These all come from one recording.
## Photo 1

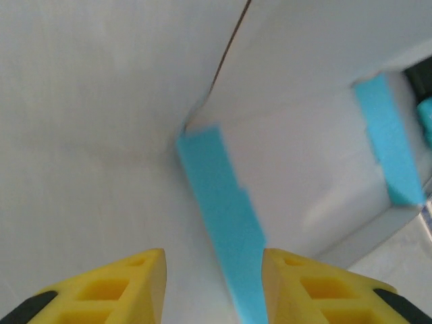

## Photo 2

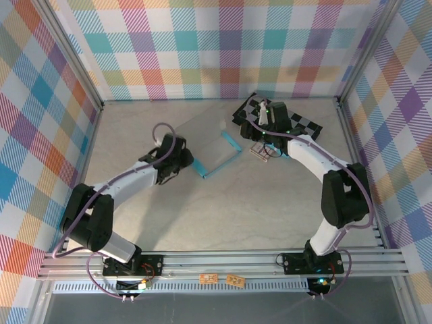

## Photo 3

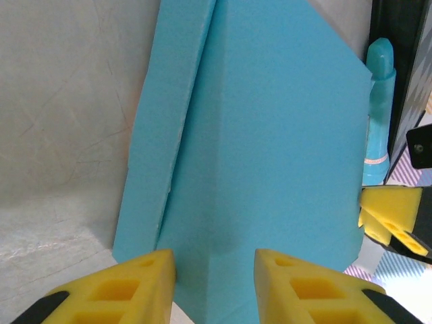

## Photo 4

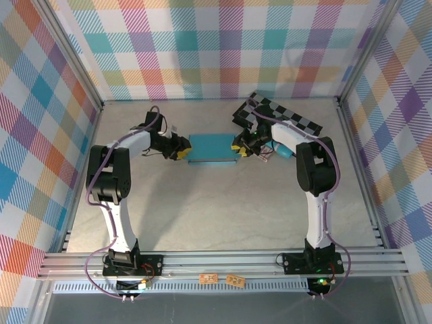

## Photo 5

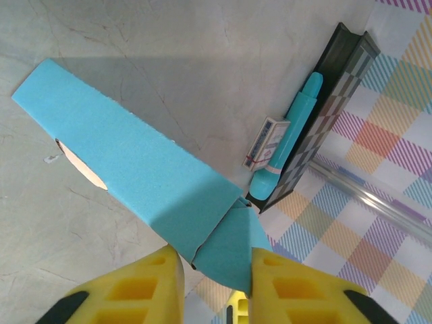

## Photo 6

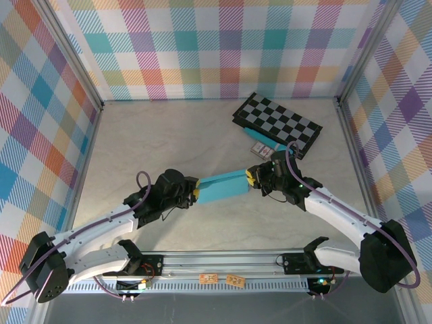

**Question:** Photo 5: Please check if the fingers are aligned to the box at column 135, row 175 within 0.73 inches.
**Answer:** no

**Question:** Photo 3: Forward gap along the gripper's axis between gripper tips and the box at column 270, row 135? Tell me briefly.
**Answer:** About 1.4 inches, forward only.

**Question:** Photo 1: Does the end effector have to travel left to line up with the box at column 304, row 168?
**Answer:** no

